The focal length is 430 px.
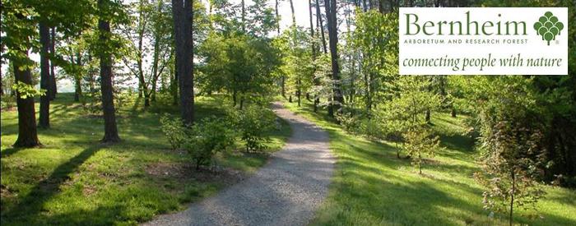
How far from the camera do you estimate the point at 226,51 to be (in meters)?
29.6

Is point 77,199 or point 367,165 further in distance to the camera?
point 367,165

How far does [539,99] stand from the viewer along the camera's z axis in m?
18.1

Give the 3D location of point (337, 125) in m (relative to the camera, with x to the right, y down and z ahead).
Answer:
(3.75, 0.93, 32.03)

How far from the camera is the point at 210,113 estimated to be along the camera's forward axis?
3059 cm

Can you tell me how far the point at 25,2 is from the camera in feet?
25.6

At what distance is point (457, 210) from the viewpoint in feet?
34.0

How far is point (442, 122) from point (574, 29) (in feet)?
55.2

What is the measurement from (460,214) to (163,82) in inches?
1000

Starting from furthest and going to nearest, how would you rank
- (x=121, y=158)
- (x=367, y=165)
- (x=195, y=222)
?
1. (x=367, y=165)
2. (x=121, y=158)
3. (x=195, y=222)

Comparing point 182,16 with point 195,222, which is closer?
point 195,222

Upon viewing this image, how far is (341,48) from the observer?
33.8m

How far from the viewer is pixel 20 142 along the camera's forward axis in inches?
482

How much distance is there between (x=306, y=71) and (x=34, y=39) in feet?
103

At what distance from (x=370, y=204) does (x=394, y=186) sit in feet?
9.32

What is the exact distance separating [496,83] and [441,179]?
268 inches

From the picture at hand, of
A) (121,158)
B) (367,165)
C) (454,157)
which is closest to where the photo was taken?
(121,158)

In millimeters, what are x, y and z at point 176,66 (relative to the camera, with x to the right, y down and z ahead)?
(-7821, -3290, 29844)

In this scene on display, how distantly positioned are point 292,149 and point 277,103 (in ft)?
93.8

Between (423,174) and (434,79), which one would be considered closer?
(423,174)

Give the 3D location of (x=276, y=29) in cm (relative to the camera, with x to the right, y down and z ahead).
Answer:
(-125, -881, 4466)

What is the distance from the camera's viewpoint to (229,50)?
29656 millimetres

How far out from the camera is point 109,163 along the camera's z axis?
11.2 meters
